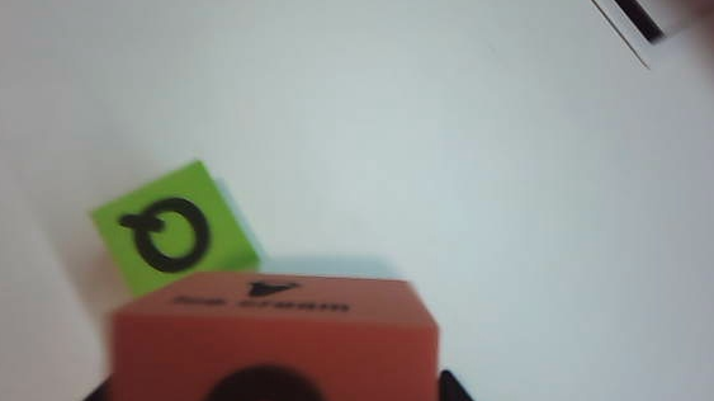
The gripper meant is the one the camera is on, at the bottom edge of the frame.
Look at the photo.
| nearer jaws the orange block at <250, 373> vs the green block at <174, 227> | The orange block. |
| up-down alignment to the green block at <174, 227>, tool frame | 0.062 m down. |
